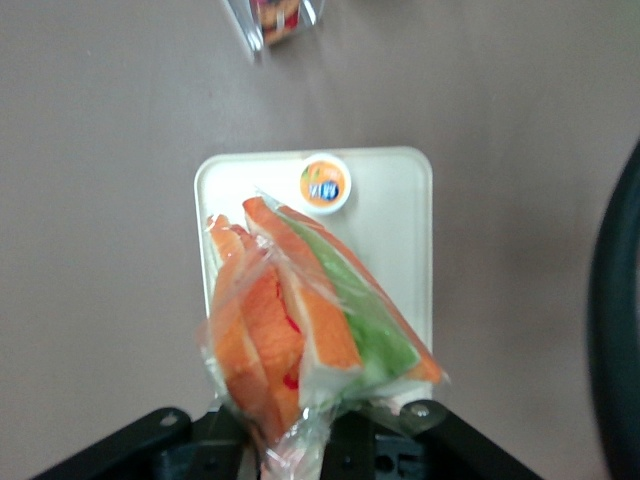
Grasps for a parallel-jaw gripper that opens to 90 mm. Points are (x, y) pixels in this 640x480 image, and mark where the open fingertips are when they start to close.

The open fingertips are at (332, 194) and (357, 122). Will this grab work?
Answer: No

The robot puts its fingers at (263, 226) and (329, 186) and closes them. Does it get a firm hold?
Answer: No

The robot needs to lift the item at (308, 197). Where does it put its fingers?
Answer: [[310, 219], [333, 148]]

